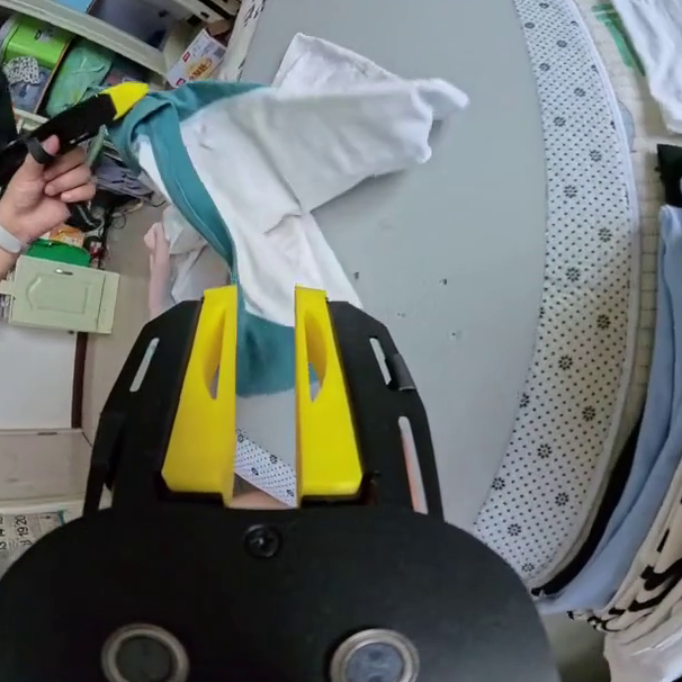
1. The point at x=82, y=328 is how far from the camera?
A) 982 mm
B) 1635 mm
B)
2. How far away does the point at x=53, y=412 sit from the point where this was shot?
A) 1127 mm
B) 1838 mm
B)
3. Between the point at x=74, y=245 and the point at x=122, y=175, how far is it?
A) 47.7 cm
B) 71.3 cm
B)
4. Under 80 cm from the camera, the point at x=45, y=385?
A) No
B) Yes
A)
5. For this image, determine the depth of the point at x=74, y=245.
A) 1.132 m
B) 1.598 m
B)
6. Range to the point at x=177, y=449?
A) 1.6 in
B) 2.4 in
B)
